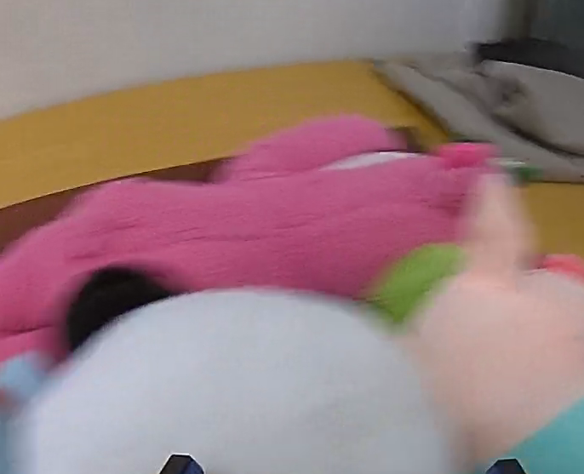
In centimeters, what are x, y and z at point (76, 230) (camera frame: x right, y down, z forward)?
(-11.0, -0.7, 25.3)

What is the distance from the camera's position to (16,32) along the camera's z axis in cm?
62.2

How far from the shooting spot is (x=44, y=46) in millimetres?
652

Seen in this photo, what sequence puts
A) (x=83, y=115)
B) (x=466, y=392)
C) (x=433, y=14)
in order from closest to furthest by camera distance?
(x=466, y=392) → (x=83, y=115) → (x=433, y=14)

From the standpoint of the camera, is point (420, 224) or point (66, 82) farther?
point (66, 82)

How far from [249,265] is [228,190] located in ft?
0.18

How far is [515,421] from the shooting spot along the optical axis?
6.46 inches

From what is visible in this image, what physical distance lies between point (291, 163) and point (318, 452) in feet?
0.74

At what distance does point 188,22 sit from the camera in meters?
0.72

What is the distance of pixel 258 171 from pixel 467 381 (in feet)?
0.64

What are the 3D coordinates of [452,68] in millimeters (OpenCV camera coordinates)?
(223, -249, 704)

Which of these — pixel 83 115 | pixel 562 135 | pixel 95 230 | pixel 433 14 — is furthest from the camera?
pixel 433 14

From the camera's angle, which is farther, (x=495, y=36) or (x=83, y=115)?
(x=495, y=36)

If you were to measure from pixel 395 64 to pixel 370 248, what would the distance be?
1.906ft

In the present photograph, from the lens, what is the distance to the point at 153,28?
702 mm

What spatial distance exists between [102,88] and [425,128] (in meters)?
0.46

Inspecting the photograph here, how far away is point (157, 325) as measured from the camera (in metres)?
0.15

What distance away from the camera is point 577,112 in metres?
0.61

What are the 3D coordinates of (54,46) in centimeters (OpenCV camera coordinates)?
(-33.7, -28.1, 65.8)

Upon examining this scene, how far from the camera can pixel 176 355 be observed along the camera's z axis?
0.467 feet

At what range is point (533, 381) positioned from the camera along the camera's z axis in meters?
0.17

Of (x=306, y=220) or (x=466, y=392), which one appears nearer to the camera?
(x=466, y=392)

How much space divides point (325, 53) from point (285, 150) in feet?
1.78
